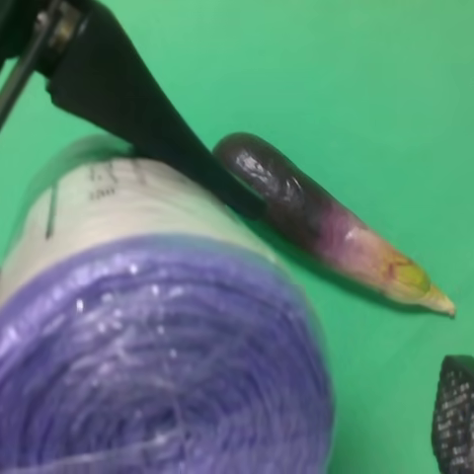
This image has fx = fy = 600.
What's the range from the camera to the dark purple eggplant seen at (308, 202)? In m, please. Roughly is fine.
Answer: 0.36m
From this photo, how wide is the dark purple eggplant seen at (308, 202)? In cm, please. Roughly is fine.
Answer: 3cm
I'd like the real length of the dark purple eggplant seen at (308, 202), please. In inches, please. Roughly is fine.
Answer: 6in
